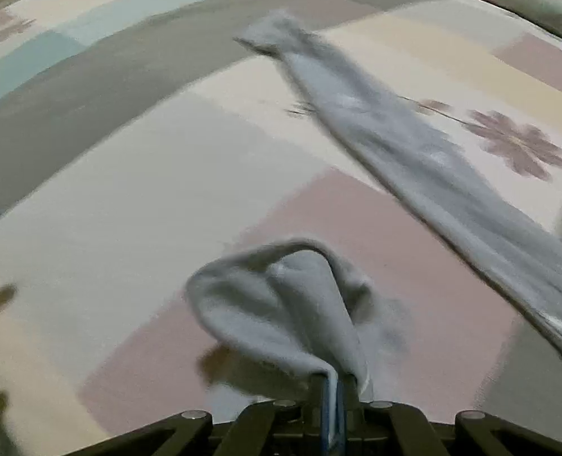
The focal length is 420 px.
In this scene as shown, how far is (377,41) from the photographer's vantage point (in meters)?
0.489

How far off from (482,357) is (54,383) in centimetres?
24.5

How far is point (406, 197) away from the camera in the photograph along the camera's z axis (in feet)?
0.952

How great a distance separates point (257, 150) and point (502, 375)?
23.6 cm

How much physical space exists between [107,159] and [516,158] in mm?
357

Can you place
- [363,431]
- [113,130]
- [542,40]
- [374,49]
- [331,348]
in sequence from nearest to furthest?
[363,431], [331,348], [113,130], [374,49], [542,40]

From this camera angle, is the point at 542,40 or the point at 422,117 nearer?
the point at 422,117

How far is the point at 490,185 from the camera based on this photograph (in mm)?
291

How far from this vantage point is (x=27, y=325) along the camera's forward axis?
0.736 feet

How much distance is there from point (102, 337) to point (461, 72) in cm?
46.6

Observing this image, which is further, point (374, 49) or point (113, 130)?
point (374, 49)

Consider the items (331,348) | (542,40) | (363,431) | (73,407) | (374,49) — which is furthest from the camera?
(542,40)

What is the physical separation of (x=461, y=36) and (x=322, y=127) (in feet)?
1.172

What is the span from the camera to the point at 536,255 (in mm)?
241

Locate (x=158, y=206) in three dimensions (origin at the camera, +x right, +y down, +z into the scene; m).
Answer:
(-0.086, -0.017, 0.286)

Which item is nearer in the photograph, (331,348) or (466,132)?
(331,348)

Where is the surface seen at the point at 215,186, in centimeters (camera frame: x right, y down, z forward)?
(-4.7, -3.0, 29.9)

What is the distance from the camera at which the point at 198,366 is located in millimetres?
209

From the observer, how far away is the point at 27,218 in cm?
28.4

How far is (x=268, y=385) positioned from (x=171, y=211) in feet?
0.461

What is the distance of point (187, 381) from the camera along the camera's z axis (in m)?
0.203

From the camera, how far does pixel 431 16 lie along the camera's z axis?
1.920 ft

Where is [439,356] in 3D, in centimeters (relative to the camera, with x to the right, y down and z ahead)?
(8.7, 7.0, 21.2)
